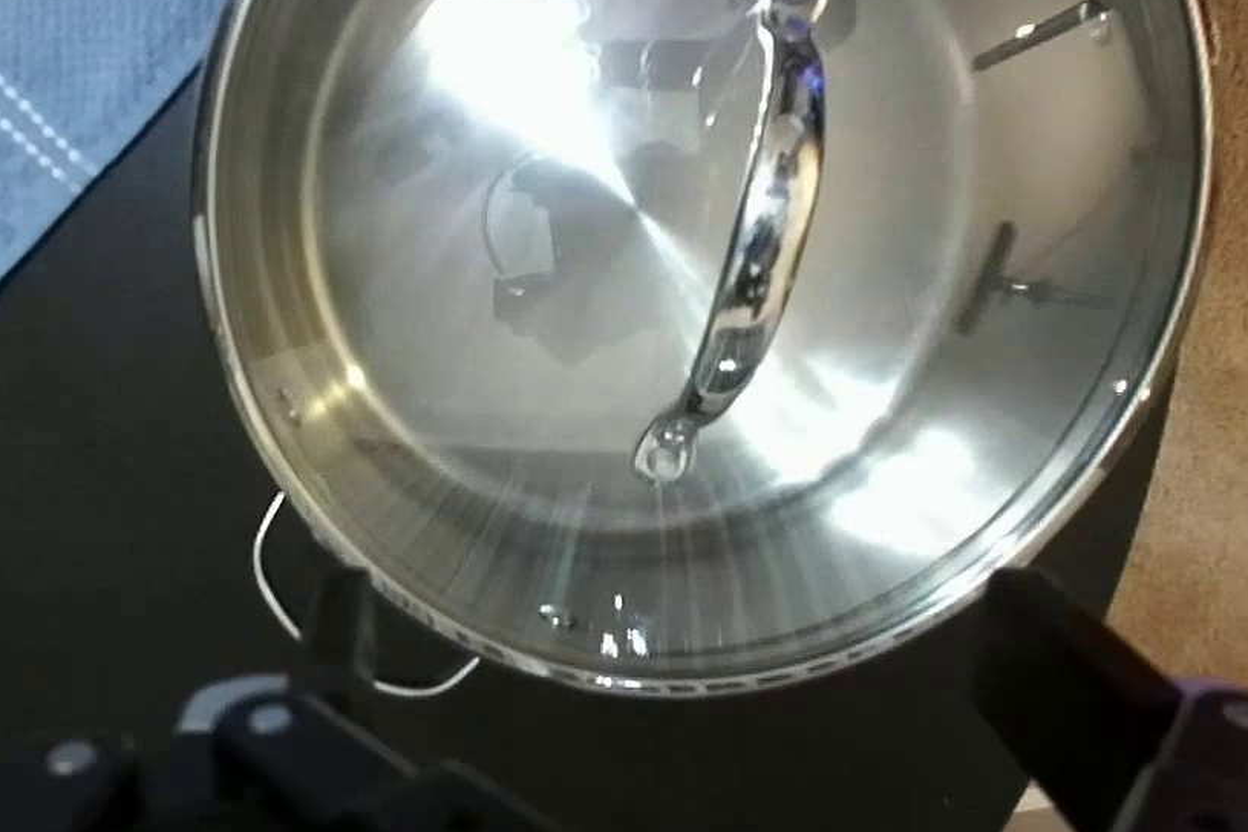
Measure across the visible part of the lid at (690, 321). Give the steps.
True size ≈ 24.0 cm
Endpoints: (216, 321), (1173, 321)
Size in pixels = 1173 - 216 = 957 px
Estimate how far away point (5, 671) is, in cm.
43.2
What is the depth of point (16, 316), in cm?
39.2
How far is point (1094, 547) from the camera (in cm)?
41.9
